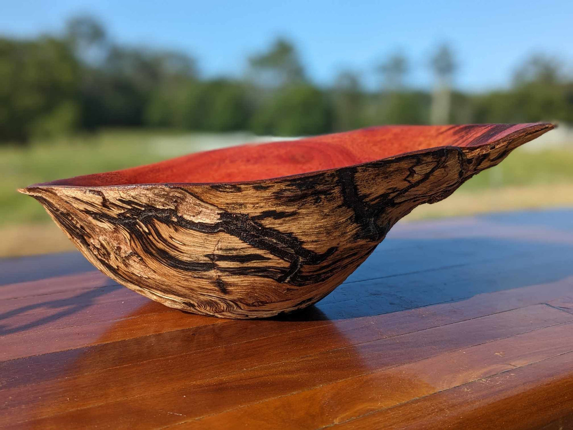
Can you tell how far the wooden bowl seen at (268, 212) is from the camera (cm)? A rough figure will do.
51

